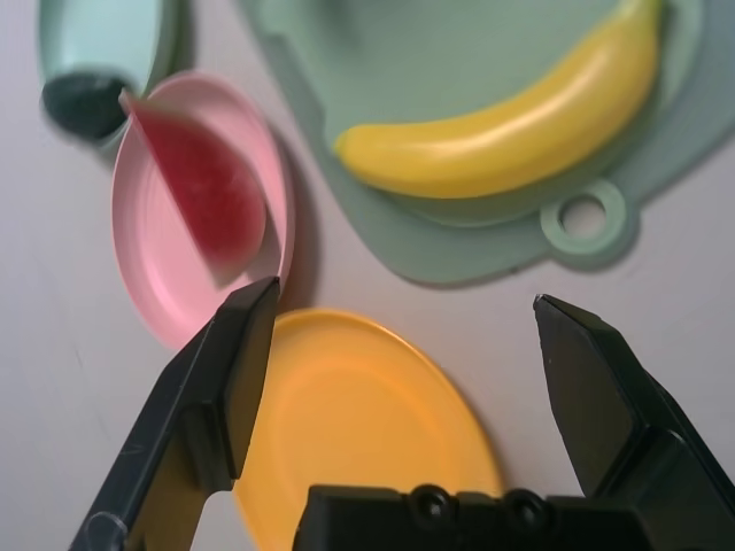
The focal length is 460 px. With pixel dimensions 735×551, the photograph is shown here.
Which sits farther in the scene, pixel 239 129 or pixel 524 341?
pixel 239 129

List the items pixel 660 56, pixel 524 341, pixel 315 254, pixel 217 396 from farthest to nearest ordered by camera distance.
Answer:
1. pixel 315 254
2. pixel 524 341
3. pixel 660 56
4. pixel 217 396

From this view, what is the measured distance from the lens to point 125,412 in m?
0.435

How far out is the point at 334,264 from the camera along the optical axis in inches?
11.09

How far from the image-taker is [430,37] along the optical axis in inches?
9.13

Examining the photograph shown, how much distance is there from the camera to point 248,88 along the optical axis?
1.019 ft

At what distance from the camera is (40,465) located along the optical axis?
1.794ft

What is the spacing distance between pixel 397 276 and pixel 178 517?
19.3 centimetres

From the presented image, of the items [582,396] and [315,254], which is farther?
[315,254]

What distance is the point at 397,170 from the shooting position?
21.5 cm

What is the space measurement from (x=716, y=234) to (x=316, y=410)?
0.754 feet

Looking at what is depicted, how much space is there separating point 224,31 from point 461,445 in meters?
0.313

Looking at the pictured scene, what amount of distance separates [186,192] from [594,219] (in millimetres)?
211

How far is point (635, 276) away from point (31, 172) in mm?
599

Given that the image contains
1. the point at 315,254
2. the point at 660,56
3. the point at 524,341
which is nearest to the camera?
the point at 660,56

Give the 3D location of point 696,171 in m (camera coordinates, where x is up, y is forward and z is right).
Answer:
(0.042, 0.177, 0.129)

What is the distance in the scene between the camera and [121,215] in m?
0.368

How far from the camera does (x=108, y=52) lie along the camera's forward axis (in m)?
0.395

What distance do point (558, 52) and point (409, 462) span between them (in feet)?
0.730

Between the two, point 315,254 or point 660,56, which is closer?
point 660,56

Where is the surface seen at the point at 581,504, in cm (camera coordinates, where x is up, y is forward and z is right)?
(-3.1, 6.1, 2.9)

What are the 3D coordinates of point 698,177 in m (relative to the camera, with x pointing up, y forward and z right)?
(0.039, 0.176, 0.130)

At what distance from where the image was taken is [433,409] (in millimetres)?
247
